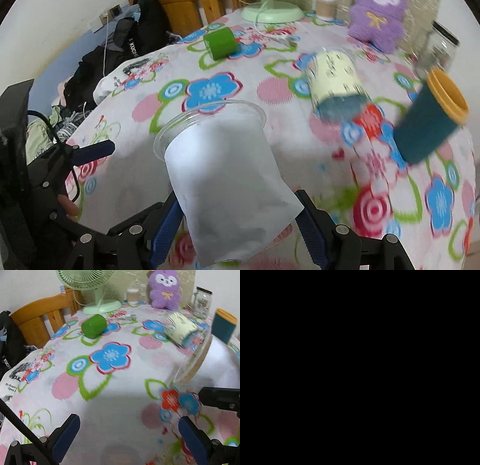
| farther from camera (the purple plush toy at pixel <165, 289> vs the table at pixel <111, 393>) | the purple plush toy |
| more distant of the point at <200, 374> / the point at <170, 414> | the point at <170, 414> |
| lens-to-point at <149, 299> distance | 0.518 metres |
